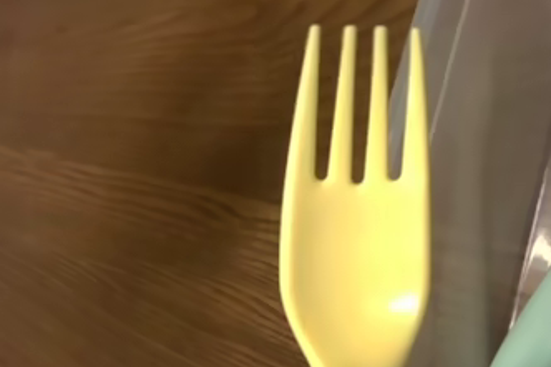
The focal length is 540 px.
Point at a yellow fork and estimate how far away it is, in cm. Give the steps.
Position in the image: (352, 223)
Opposite edges: (281, 270), (429, 270)
Span in pixels = 429 − 281 = 148 px
Actual span ≈ 2.6 cm
Distance from the camera = focal length × actual span / span in pixels = 540 × 2.6 / 148 = 9.5 cm
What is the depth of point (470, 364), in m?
0.206
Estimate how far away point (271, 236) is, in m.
0.290
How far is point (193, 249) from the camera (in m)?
0.322
